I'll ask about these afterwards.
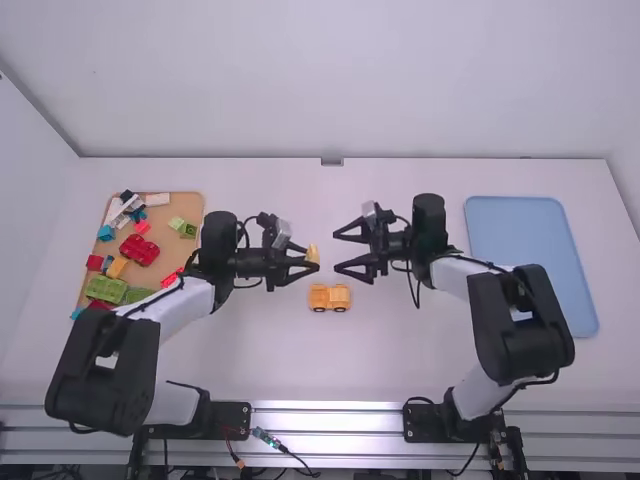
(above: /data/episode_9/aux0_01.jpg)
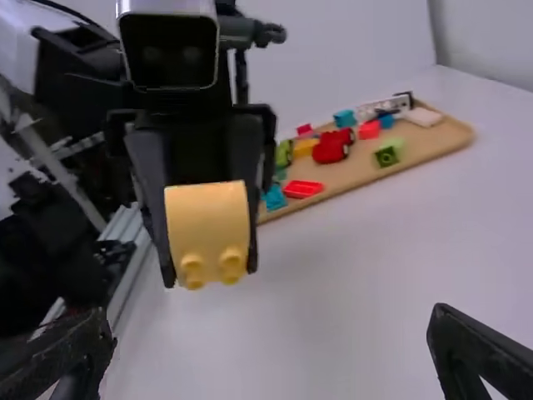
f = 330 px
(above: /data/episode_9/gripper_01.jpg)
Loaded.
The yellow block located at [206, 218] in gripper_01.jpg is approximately 0.030 m in width.
